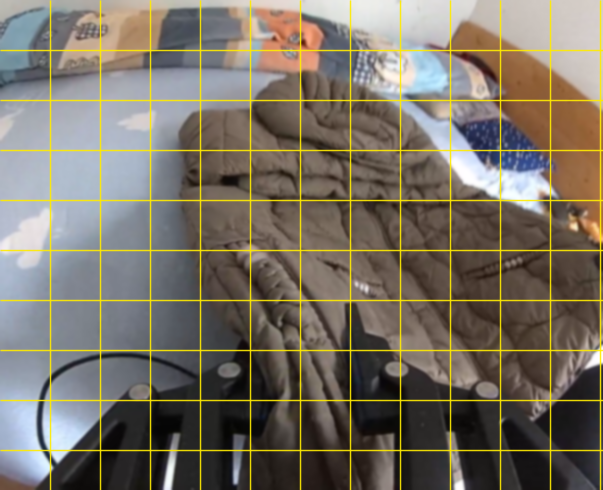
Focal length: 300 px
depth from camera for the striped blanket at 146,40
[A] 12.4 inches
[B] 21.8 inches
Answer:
B
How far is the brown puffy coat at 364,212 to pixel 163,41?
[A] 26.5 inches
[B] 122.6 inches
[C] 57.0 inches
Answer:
A
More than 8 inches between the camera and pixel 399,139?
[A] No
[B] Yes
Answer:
B
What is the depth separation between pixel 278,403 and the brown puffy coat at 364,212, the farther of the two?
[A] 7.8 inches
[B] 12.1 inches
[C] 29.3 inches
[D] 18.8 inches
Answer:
B
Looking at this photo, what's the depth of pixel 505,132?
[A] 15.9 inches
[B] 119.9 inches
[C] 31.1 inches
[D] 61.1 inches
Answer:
C
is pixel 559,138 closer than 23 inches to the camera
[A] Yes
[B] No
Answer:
B
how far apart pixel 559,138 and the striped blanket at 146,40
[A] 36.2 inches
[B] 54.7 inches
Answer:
B
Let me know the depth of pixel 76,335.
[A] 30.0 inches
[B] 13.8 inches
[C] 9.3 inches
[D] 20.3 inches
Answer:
C
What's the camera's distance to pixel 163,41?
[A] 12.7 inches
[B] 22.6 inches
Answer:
B
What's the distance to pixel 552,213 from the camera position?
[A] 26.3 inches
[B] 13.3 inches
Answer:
A
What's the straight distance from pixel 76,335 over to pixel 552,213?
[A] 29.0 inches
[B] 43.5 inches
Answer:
B
